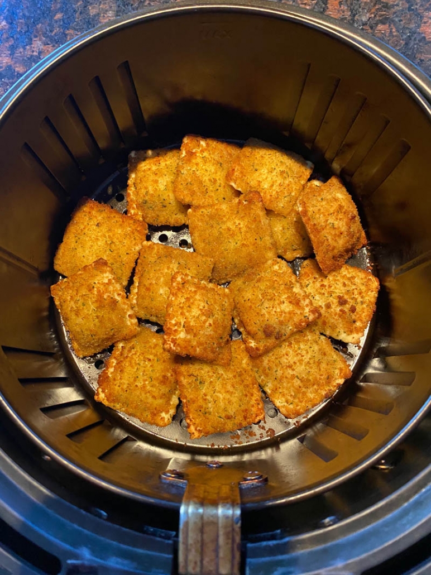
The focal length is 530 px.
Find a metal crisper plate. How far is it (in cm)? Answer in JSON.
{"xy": [180, 425], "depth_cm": 31.2}
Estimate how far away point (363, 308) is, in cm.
30.5
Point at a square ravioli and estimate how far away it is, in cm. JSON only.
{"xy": [140, 379], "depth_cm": 29.6}
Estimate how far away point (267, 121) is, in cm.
31.3
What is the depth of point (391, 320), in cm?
31.0
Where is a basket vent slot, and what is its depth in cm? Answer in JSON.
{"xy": [314, 104], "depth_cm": 29.0}
